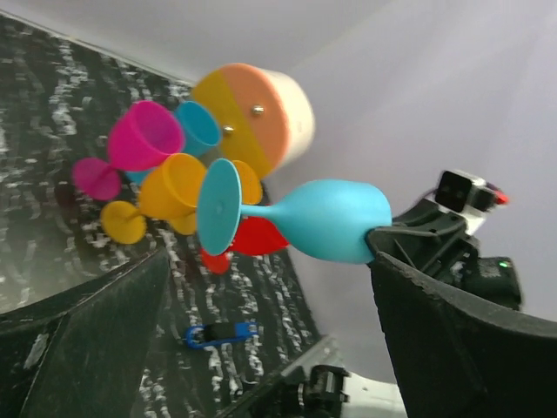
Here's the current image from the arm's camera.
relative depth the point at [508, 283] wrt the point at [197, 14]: -34 cm.
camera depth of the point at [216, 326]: 55 cm.
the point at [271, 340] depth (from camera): 74 cm.
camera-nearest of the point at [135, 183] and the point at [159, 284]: The point at [159, 284].
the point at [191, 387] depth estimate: 54 cm.
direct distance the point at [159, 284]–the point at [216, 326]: 45 cm.
